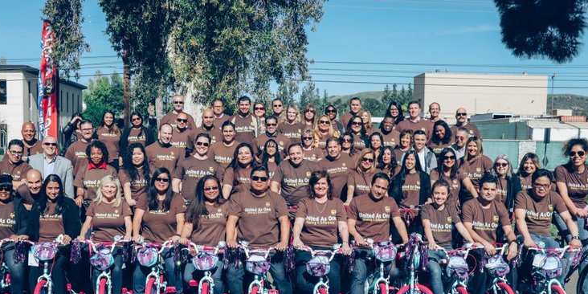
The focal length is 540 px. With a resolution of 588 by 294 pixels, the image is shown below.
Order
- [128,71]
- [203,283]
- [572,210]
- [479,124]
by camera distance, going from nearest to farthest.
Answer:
[203,283]
[572,210]
[128,71]
[479,124]

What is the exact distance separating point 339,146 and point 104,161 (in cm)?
349

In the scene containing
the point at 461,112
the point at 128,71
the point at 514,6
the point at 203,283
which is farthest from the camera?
the point at 128,71

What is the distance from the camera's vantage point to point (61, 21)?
15.2m

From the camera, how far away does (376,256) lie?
6.13 meters

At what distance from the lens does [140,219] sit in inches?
252

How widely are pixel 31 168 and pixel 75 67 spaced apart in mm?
8924

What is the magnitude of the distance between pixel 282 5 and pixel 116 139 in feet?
41.4

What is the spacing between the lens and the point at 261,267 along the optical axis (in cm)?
594

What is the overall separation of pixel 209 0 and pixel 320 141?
757 centimetres

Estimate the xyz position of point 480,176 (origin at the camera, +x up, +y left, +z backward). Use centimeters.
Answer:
(-44, -277, -814)

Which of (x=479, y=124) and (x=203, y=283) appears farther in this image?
(x=479, y=124)

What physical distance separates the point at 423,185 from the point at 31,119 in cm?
4683

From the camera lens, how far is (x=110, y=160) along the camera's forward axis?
9308mm

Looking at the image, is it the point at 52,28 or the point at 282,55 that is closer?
the point at 52,28

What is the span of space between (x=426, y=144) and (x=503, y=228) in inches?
134

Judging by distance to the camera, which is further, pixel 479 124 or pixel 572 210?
pixel 479 124

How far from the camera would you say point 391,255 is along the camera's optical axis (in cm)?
612

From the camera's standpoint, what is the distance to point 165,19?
15.6 meters

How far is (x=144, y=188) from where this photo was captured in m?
7.41

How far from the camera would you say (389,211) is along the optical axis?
640cm

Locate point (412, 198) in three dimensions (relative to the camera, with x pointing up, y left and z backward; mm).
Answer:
(-715, -1654, -7618)

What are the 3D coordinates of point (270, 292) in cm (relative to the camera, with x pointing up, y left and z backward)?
(-173, 28, -633)
